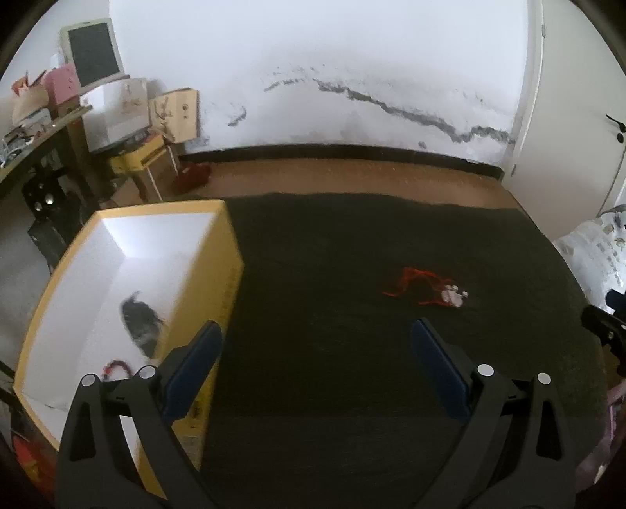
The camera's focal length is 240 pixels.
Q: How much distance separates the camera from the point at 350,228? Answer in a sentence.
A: From where the picture was taken, the point at 350,228 is about 37.6 cm away.
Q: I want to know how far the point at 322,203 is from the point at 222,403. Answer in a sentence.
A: The direct distance between the point at 322,203 and the point at 222,403 works out to 34.8 cm.
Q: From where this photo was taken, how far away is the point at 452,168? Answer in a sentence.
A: Relative to the camera, the point at 452,168 sits at a depth of 148.5 cm.
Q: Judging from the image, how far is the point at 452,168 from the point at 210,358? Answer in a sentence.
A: The point at 452,168 and the point at 210,358 are 188.1 cm apart.
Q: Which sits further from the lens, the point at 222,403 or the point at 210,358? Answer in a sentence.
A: Depth comparison of the point at 210,358 and the point at 222,403: the farther is the point at 222,403.
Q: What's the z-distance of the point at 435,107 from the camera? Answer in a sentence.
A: The depth at the point at 435,107 is 119.5 cm.
